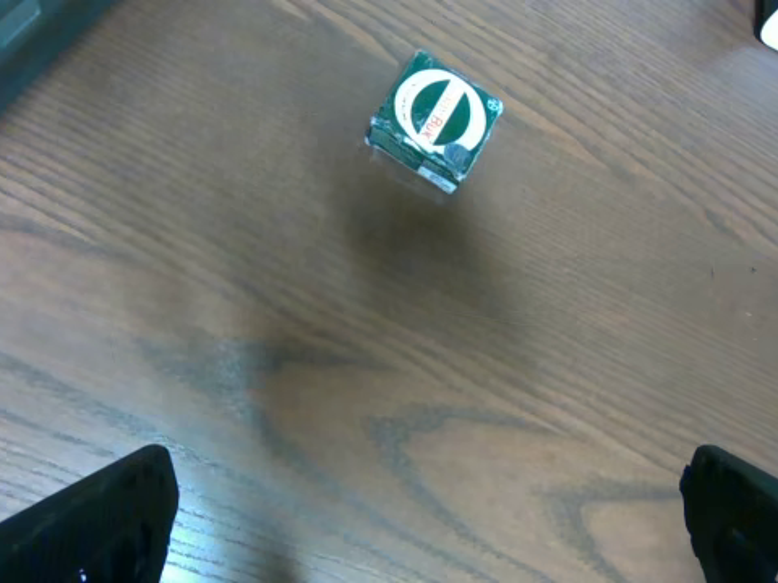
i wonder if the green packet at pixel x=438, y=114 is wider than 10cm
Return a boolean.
false
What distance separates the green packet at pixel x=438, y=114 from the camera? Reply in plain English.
The estimated depth of the green packet at pixel x=438, y=114 from the camera is 0.307m.
